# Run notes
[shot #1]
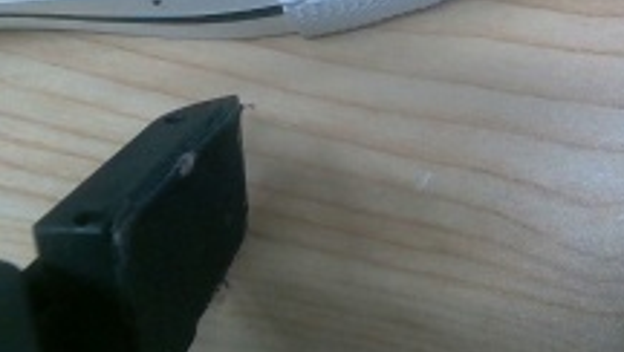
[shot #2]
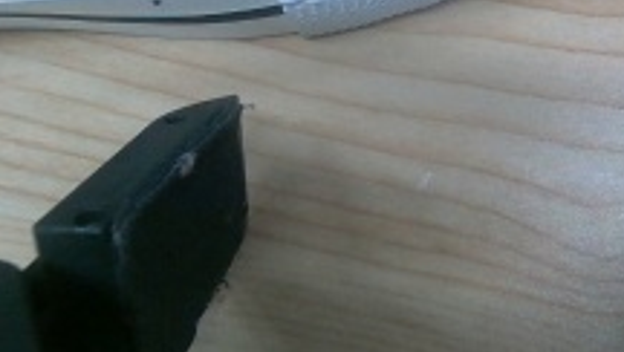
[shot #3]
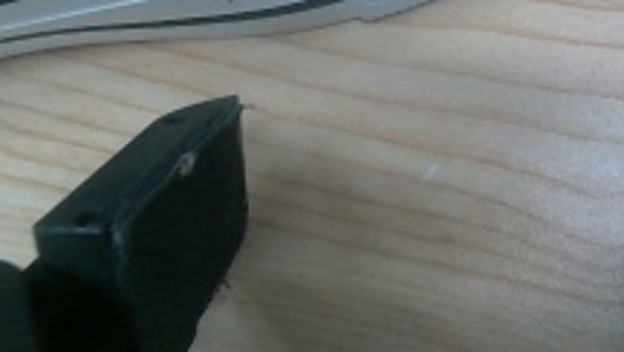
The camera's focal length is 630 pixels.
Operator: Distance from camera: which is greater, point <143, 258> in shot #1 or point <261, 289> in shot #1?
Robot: point <261, 289> in shot #1
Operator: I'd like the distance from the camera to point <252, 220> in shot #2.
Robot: 10.9 centimetres
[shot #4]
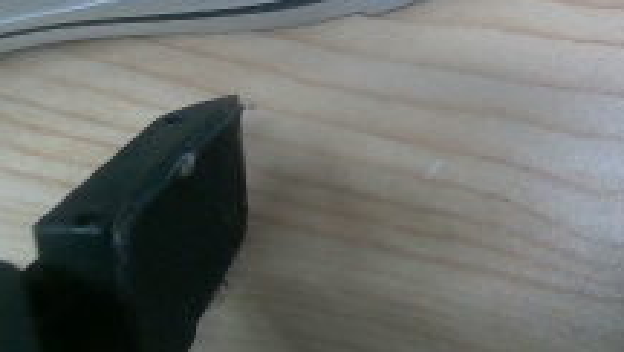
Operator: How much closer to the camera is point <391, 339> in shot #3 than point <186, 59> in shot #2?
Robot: 2.5 centimetres
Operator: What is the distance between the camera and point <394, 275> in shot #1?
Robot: 10.2 centimetres
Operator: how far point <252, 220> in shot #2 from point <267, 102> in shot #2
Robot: 2.2 centimetres
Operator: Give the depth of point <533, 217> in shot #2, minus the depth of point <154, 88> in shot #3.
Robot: -2.0 centimetres
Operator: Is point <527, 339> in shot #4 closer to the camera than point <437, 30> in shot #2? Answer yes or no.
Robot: yes
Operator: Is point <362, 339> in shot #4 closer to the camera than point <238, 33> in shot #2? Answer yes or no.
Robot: yes
